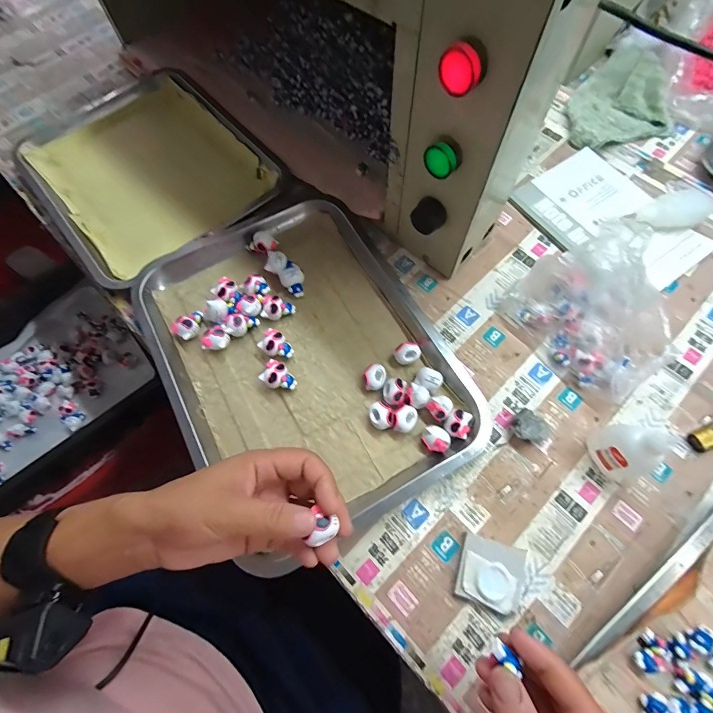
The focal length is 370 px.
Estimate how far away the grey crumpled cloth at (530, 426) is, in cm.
35.2
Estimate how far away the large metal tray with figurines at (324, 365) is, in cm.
38.4
